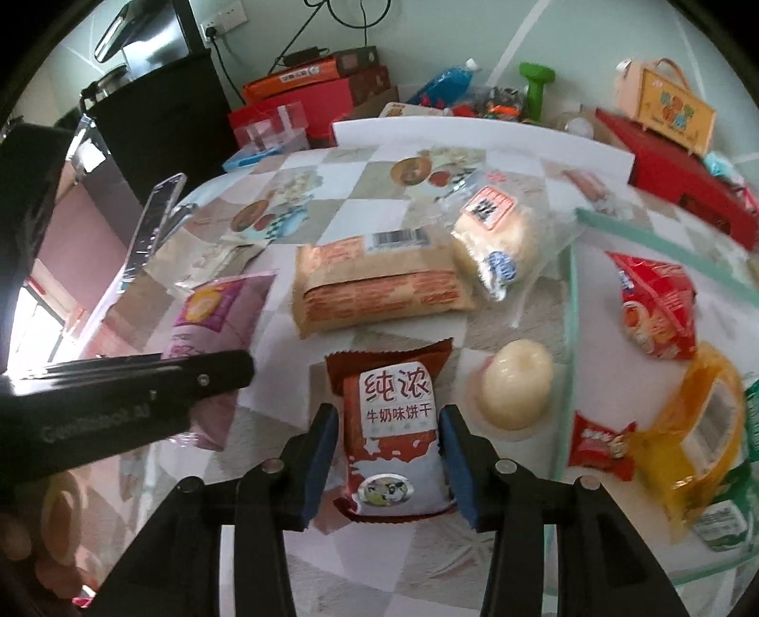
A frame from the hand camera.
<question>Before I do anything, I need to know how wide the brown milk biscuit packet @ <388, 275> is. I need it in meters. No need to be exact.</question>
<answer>Roughly 0.05 meters</answer>
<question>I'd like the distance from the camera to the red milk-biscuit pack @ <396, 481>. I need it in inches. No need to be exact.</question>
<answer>Roughly 4 inches</answer>
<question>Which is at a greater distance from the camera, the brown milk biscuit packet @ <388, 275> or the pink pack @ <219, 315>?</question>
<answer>The brown milk biscuit packet</answer>
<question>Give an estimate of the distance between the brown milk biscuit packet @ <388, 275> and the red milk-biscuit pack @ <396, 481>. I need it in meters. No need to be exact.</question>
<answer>Roughly 0.10 meters</answer>
